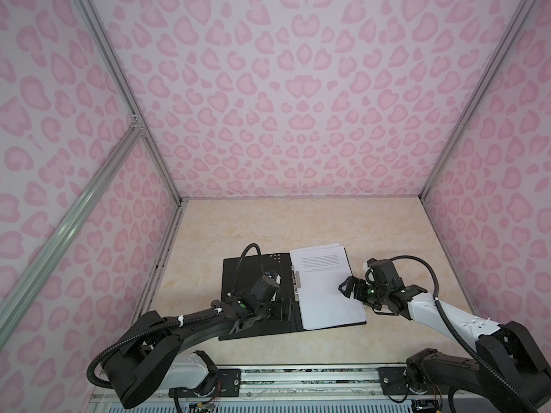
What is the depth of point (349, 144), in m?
1.055
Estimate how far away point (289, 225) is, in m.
1.138
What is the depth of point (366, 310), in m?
0.883
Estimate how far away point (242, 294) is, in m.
0.695
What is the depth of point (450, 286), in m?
0.944
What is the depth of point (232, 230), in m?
1.117
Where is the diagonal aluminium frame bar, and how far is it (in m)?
(27, 282), 0.532 m
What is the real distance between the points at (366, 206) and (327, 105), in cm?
49.8
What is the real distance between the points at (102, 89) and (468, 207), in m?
1.320
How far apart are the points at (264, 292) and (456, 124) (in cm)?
94.5
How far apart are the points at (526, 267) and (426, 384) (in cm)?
45.8
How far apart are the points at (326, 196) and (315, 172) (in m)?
0.151
